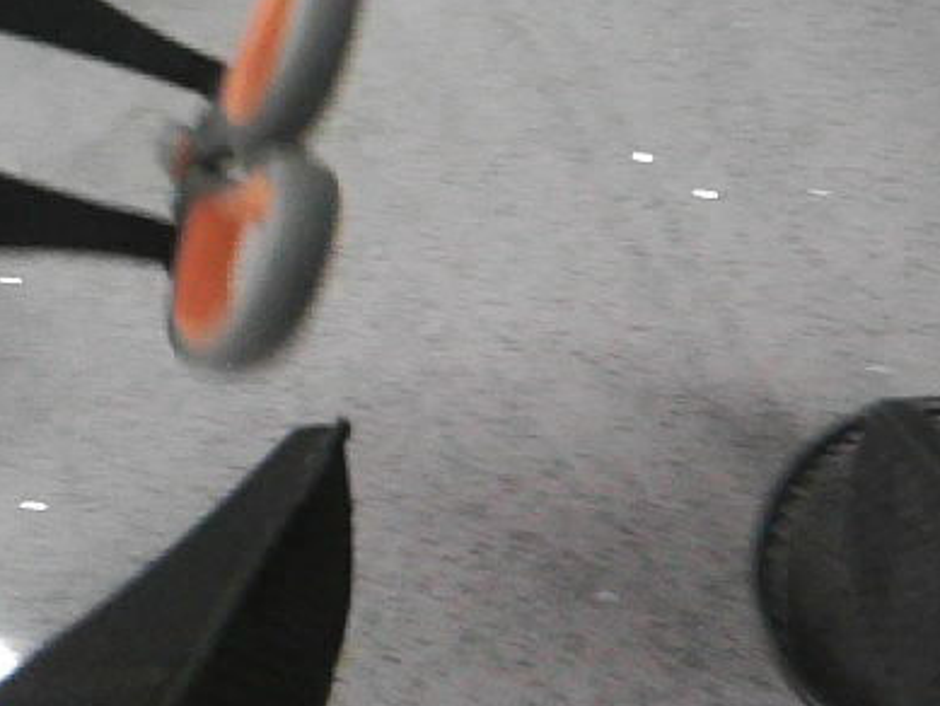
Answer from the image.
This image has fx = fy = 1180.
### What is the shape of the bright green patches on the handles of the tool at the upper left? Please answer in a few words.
The patches are orange, not green; they are elongated.

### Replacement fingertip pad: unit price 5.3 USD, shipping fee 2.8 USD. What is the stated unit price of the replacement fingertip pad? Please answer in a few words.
5.3 USD

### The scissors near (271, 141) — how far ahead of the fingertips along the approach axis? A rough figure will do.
11 cm.

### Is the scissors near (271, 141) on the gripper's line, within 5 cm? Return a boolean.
False

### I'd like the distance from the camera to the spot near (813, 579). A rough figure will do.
31 cm.

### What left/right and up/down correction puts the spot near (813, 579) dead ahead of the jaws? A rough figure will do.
Right: 6 cm; down: 14 cm.

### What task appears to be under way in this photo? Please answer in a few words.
Possibly picking up the scissors

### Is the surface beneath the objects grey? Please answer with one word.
Yes

